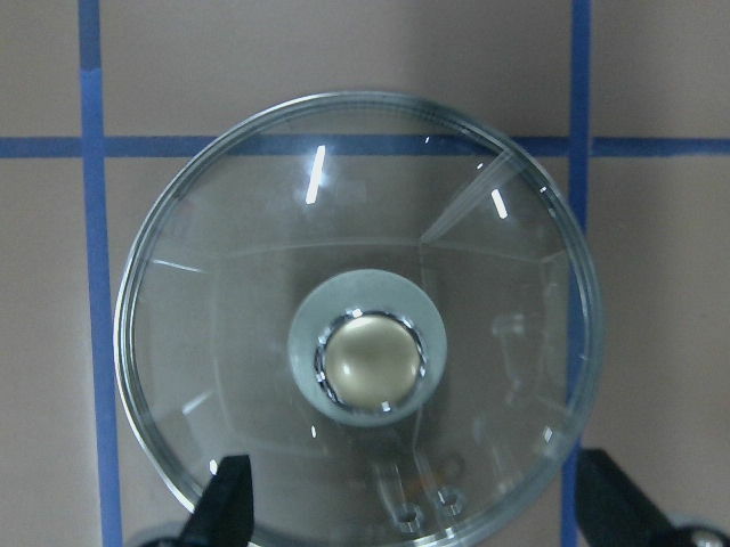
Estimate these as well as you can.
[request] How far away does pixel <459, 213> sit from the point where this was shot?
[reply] Looks like 0.262 m.
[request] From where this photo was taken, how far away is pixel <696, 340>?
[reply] Its depth is about 0.280 m.
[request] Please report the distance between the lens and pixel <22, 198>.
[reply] It's about 0.250 m away.
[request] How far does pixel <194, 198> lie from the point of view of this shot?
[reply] Close to 0.251 m.
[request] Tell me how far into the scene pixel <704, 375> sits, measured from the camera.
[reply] Approximately 0.282 m.
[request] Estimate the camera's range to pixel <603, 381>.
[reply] Its depth is about 0.278 m.
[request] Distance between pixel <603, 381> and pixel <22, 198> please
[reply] Best guess: 0.304 m.
